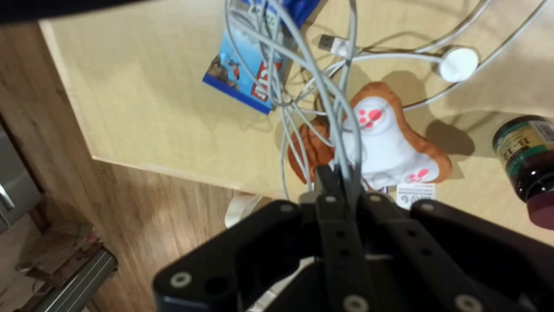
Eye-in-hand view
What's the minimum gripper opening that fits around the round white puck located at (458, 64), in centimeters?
About 3 centimeters.
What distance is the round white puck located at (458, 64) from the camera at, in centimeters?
26 centimeters from the camera.
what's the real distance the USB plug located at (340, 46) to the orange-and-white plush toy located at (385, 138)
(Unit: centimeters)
Estimated: 9 centimeters.
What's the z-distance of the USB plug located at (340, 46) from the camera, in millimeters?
That's 275 millimeters.
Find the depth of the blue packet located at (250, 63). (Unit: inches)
That's 11 inches.
